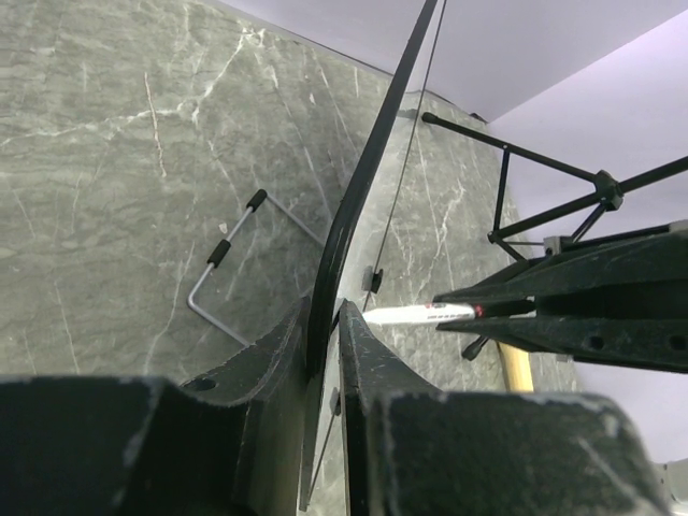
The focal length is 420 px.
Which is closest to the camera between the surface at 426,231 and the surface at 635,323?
surface at 635,323
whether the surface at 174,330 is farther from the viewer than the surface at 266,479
Yep
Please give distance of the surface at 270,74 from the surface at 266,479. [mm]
515
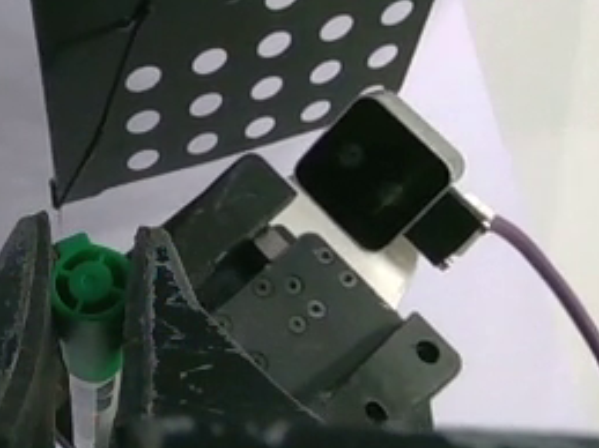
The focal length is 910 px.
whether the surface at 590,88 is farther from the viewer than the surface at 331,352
Yep
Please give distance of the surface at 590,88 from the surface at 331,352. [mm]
745
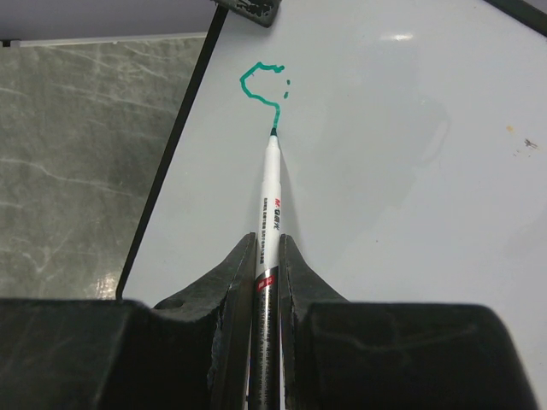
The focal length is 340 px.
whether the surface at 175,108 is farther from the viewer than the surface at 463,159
Yep
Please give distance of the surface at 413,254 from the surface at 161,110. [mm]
312
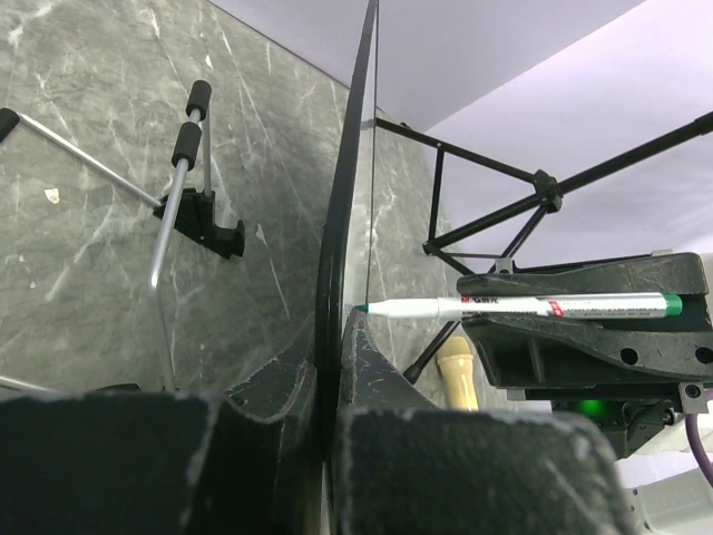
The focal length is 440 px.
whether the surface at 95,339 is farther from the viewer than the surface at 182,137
Yep
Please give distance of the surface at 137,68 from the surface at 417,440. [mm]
423
